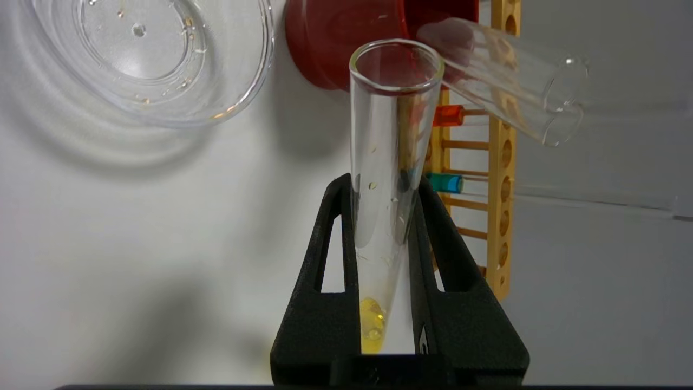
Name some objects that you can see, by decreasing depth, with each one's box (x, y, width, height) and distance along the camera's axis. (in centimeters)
red plastic cup: [285, 0, 193, 91], 18.9 cm
clear plastic bowl: [23, 0, 251, 128], 17.1 cm

